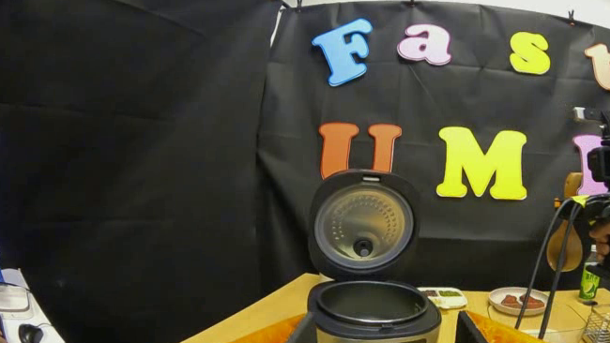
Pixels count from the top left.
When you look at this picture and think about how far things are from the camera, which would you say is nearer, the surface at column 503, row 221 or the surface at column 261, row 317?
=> surface at column 261, row 317
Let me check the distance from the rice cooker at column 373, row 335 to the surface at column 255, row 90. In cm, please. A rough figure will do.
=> 110
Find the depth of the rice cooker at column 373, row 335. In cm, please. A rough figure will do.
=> 36
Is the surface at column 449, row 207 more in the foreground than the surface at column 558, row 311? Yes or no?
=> no
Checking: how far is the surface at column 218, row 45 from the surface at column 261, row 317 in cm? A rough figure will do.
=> 105
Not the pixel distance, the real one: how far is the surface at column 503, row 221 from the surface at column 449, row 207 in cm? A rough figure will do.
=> 21
